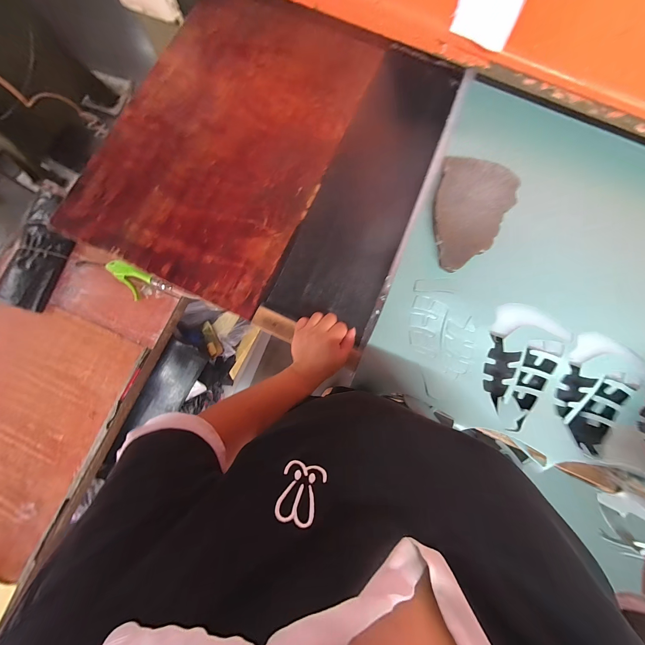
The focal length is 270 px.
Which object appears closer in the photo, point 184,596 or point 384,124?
point 184,596

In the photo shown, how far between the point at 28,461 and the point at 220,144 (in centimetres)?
83.9

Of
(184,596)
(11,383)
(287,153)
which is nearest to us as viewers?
(184,596)

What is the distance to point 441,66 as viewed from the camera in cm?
52.7

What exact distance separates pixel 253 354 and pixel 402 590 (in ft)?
3.855

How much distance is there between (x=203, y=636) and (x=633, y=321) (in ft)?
2.496

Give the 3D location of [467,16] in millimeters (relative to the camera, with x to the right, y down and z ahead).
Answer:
(214, -452, 402)

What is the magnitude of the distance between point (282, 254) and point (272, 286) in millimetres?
62

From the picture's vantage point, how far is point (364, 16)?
1.499ft

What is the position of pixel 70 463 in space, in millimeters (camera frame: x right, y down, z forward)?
(-614, 343, 662)

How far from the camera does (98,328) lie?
2.246 ft

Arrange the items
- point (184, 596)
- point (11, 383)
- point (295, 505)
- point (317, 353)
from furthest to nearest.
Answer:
point (11, 383), point (317, 353), point (295, 505), point (184, 596)

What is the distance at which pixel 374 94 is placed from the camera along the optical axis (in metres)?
0.534

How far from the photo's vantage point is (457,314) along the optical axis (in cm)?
43.7

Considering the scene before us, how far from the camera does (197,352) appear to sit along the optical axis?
115.4 cm

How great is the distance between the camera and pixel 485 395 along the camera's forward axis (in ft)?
1.379

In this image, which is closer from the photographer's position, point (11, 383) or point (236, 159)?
point (236, 159)

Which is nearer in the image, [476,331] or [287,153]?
[476,331]

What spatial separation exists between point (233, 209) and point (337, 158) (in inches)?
8.62

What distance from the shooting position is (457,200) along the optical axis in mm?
439

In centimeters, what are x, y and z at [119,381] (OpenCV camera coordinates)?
(-51.3, 14.8, 68.6)

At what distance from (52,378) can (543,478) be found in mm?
1117

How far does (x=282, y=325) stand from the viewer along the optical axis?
0.446 meters
